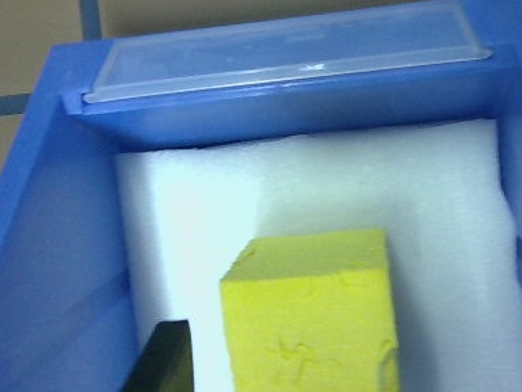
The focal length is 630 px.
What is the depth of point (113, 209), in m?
0.277
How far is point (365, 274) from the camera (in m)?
0.214
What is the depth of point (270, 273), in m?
0.223
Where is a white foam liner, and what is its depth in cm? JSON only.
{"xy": [300, 189], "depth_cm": 27.9}
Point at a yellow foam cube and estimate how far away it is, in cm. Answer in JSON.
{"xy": [313, 337], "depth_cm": 21.5}
